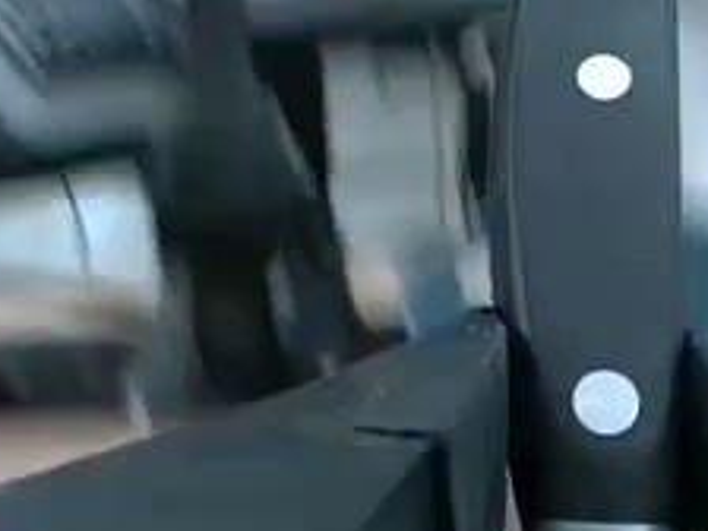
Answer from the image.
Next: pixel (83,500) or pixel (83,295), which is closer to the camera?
pixel (83,500)
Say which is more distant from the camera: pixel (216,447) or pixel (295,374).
pixel (295,374)
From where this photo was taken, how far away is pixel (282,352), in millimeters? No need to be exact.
595
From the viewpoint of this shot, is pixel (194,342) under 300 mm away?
nope
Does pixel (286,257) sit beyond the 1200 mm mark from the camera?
nope
